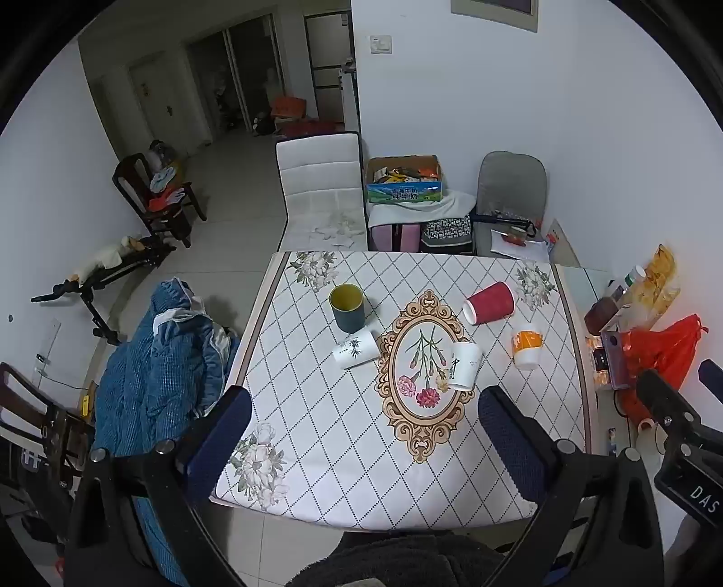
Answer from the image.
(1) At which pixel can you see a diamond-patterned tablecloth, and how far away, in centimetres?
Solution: [316, 407], 54.7 cm
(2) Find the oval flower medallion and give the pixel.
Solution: [425, 375]
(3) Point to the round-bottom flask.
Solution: Not in frame
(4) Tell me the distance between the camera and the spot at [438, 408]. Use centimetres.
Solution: Roughly 52.6 cm
